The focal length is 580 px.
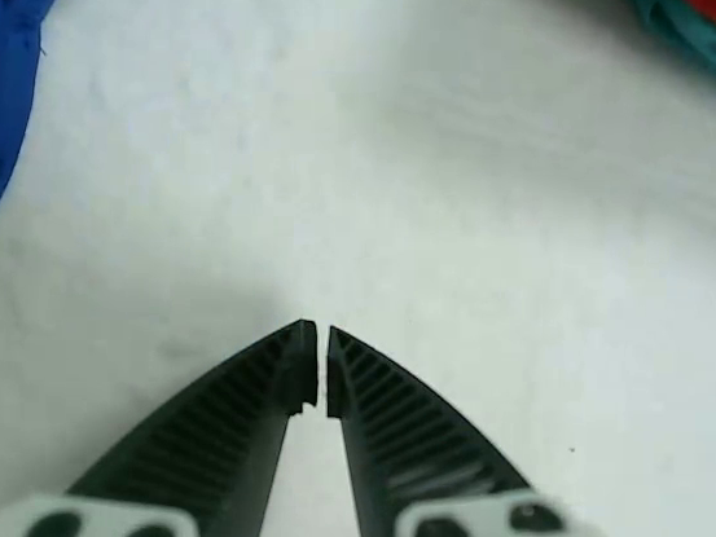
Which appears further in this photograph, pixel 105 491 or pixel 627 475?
pixel 627 475

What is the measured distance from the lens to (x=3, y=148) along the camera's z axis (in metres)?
0.131

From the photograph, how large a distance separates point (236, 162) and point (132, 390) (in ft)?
0.194

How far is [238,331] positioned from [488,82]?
98mm

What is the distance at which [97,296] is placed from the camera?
0.132 meters

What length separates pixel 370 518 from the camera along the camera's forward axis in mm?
90

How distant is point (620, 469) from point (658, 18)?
0.129 meters

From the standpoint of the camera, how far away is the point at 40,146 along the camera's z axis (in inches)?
5.30

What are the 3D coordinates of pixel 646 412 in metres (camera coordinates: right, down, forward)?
(0.077, 0.038, 0.159)

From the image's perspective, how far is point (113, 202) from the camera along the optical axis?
0.136 meters

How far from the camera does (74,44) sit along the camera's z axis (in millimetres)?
140

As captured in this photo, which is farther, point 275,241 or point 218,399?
point 275,241

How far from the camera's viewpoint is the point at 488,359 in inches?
5.95

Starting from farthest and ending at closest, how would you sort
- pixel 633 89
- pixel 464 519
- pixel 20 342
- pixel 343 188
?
pixel 633 89
pixel 343 188
pixel 20 342
pixel 464 519

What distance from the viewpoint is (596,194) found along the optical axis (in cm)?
16.7

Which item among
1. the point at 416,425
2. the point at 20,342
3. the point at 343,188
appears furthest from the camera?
the point at 343,188

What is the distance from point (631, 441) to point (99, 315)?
137 mm

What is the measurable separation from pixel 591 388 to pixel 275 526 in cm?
8.8

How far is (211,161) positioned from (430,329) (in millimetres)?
69

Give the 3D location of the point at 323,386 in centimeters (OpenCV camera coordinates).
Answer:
(-0.8, 2.8, 13.7)

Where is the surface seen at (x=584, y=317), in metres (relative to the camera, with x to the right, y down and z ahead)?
(0.061, 0.013, 0.160)

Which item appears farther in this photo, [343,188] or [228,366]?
[343,188]

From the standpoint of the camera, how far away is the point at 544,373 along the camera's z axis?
15.4 cm
